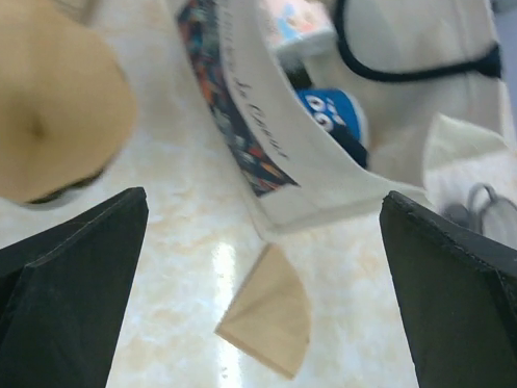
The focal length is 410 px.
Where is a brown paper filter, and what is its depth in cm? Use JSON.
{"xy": [265, 322], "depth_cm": 46.5}
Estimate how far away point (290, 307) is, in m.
0.482
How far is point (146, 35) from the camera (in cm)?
48.4
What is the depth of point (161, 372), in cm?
41.1
